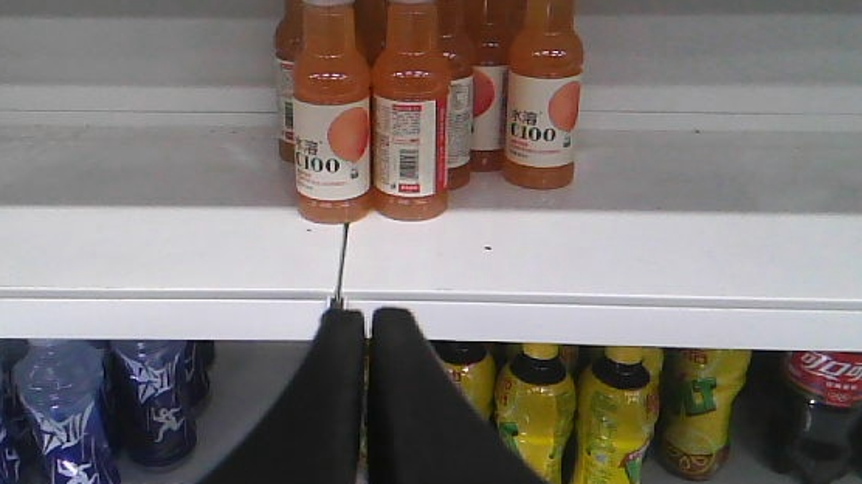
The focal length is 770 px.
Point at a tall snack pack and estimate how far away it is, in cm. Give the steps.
Pixel: (535, 390)
Edge pixels: (496, 408), (573, 419)
Span in pixels = √((573 - 496)² + (419 - 408)²) = 78 px
True span ≈ 6.5 cm
Depth = focal length × true span / span in pixels = 770 × 6.5 / 78 = 64.2 cm
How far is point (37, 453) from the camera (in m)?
0.73
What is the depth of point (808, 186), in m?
0.70
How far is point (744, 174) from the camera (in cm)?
72.5
